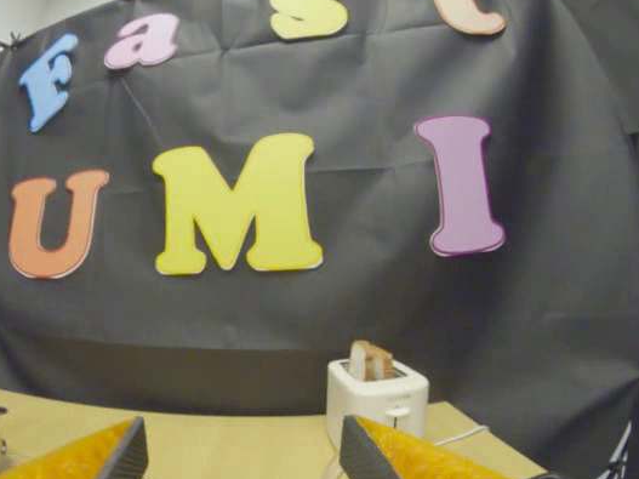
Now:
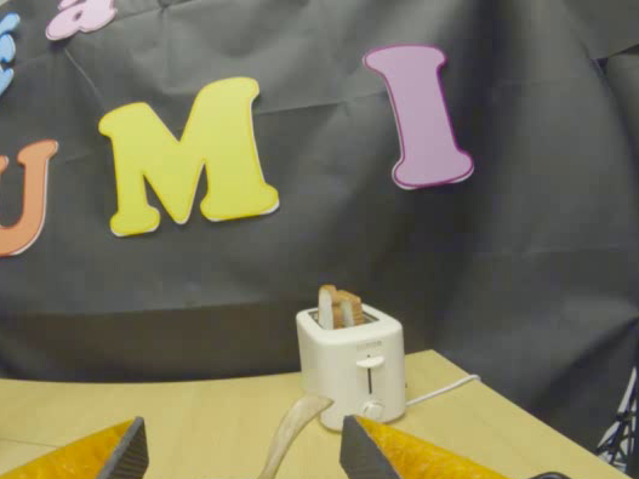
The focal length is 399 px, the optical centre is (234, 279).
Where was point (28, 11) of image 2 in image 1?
[86, 33]
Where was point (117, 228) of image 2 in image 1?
[162, 266]
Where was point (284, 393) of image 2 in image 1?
[309, 433]
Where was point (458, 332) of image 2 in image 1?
[474, 388]
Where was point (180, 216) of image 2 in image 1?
[226, 262]
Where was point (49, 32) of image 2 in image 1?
[107, 59]
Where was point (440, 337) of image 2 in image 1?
[456, 391]
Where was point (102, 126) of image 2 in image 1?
[156, 165]
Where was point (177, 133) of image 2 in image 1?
[231, 183]
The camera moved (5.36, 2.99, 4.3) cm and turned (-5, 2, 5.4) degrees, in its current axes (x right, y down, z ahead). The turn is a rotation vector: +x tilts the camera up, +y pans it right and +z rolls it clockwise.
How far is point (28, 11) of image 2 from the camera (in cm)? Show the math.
Same point in image 1: (86, 33)
Lens distortion: too large to triangulate
Estimated depth ~ 81.7 cm
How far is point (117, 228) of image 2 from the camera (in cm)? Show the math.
Same point in image 1: (162, 266)
Lens distortion: too large to triangulate
Estimated depth ~ 78.9 cm
